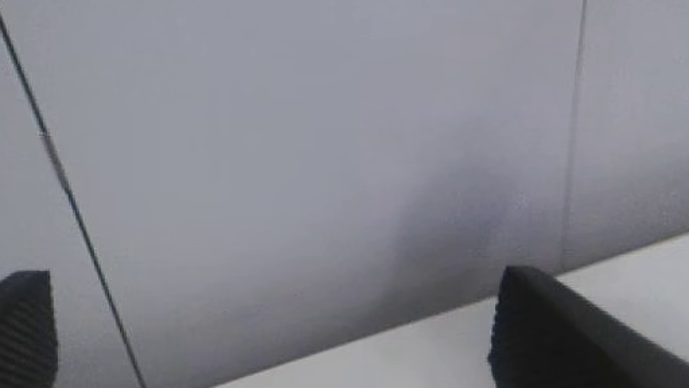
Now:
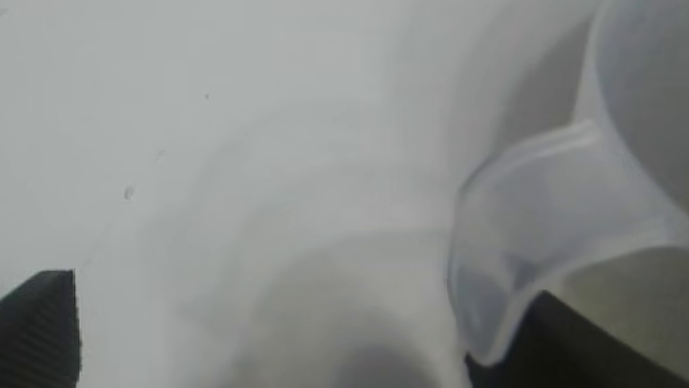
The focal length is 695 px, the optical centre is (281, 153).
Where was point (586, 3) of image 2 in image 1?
out of view
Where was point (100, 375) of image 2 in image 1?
out of view
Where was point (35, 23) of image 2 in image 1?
out of view
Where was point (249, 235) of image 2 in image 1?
out of view
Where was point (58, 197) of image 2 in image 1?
out of view
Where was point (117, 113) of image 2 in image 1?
out of view
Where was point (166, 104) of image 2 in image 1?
out of view
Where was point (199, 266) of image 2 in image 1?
out of view
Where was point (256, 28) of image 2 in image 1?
out of view
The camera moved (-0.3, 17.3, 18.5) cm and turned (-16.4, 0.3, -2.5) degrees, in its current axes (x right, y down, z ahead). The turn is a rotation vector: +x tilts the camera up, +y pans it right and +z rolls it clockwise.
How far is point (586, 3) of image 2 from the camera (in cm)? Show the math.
Same point in image 1: out of view, so can't triangulate
Estimated depth ≈ 22.9 cm
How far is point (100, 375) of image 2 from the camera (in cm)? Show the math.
Same point in image 1: out of view, so can't triangulate
Estimated depth ≈ 16.4 cm
